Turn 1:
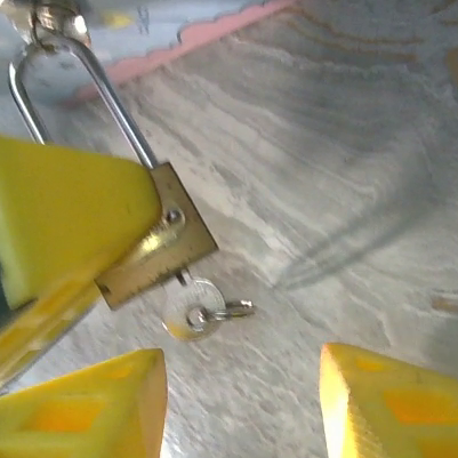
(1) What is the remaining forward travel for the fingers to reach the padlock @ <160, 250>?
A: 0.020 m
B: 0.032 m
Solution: A
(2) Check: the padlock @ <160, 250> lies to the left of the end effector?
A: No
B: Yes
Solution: B
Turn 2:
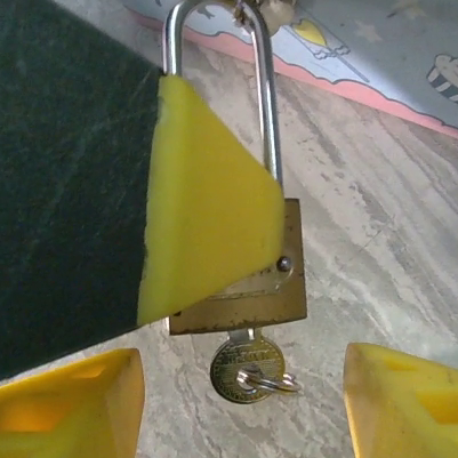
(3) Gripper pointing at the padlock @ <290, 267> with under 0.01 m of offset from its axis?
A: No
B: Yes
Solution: A
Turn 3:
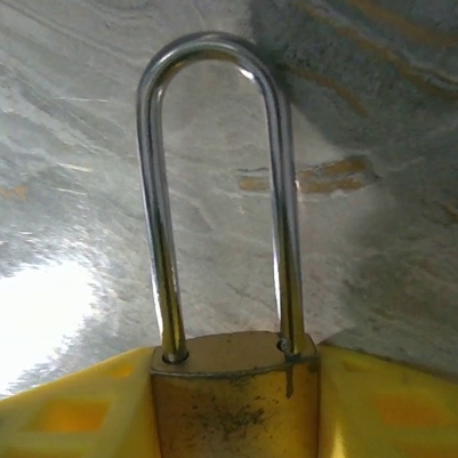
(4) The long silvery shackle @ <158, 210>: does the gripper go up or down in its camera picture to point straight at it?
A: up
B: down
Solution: A
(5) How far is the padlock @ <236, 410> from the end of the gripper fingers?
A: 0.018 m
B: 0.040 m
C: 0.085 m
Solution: A
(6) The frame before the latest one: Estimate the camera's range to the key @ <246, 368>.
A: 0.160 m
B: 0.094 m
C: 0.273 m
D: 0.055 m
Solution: B
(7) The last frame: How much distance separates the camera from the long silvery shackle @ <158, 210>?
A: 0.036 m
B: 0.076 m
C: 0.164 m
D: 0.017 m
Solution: B
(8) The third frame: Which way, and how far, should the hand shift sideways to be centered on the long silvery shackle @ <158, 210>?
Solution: left 0.015 m
